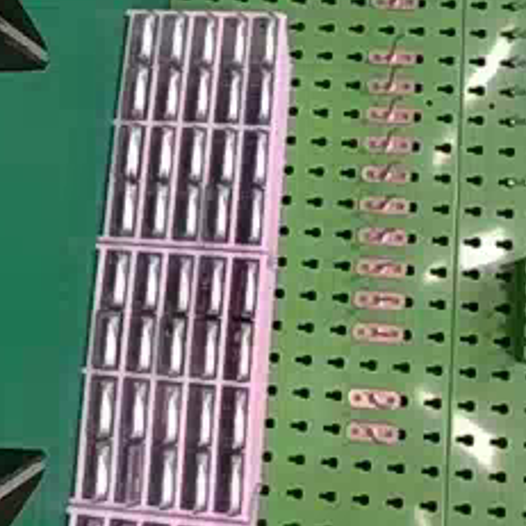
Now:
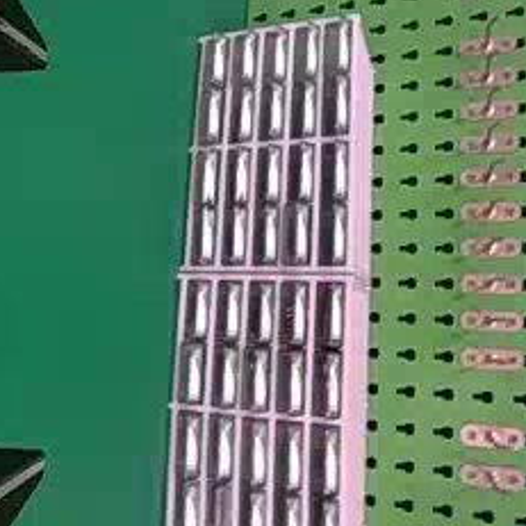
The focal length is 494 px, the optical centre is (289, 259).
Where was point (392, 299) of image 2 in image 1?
[296, 277]
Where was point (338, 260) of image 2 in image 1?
[253, 240]
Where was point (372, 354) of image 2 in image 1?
[275, 326]
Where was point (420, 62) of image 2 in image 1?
[333, 63]
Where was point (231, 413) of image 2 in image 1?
[146, 377]
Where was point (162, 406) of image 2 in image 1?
[76, 370]
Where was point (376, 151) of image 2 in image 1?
[290, 141]
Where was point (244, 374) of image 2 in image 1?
[160, 341]
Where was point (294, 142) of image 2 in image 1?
[219, 126]
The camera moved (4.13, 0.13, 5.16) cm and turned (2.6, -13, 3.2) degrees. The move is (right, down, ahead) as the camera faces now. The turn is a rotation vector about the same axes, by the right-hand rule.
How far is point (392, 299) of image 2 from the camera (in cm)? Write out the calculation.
In image 1: (296, 277)
Lens distortion: small
With the camera's turn undone = (296, 277) rotated by (-2.6, 13, -3.2) degrees = (412, 297)
Parallax in x = 412 - 392 = 20 px
Pixels from centre = 412 - 289 = 123 px
Depth = (focal length * move right - pixels from centre * move ahead) / parallax = (494 * 4.13 - 123 * 5.16) / 20 = (2040.22 - 634.68) / 20 = 1405.54 / 20 = 70.3 cm
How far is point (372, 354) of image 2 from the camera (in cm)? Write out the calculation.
In image 1: (275, 326)
Lens distortion: small
With the camera's turn undone = (275, 326) rotated by (-2.6, 13, -3.2) degrees = (393, 348)
Parallax in x = 393 - 372 = 21 px
Pixels from centre = 393 - 289 = 104 px
Depth = (focal length * move right - pixels from centre * move ahead) / parallax = (494 * 4.13 - 104 * 5.16) / 21 = (2040.22 - 536.64) / 21 = 1503.58 / 21 = 71.6 cm
